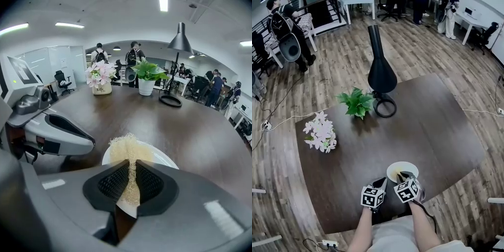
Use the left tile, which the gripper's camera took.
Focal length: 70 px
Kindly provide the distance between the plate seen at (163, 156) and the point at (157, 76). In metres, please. 0.397 m
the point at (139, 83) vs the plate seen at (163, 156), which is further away the point at (139, 83)
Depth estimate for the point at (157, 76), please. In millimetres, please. 335 mm
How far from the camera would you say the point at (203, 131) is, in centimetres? 19.8 cm
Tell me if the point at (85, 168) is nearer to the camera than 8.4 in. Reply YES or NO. YES
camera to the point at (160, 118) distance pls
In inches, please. 10.1 in
